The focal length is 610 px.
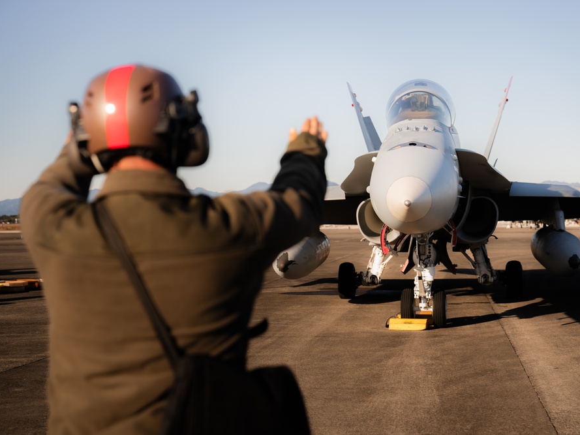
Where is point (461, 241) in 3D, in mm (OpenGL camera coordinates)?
(3043, -428, -10841)

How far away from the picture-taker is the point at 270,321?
1034 centimetres

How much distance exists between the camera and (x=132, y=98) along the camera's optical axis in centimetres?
180

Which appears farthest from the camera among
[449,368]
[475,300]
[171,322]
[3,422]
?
[475,300]

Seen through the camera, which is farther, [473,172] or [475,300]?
[475,300]

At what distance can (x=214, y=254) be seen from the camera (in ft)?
5.42

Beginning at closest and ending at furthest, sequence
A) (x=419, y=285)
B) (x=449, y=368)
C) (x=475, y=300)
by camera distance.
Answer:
(x=449, y=368)
(x=419, y=285)
(x=475, y=300)

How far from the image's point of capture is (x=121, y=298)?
164 centimetres

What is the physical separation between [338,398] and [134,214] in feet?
15.2

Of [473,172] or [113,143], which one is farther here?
[473,172]

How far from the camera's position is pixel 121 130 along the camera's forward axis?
70.0 inches

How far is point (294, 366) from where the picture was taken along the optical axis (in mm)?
7094

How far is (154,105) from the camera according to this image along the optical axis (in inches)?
71.0

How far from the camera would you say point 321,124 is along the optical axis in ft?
7.04

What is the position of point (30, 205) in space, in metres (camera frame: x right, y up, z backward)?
(-0.75, 0.03, -1.81)

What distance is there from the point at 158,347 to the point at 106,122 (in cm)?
66

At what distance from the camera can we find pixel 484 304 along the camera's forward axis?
12176 millimetres

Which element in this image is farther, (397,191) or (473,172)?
(473,172)

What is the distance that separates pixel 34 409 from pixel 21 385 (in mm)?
909

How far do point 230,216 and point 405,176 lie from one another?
606 centimetres

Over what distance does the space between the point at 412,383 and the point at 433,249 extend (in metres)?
4.00

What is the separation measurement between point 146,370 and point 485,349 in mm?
7031

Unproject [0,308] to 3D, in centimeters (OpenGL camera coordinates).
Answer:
(-568, -178, -1221)
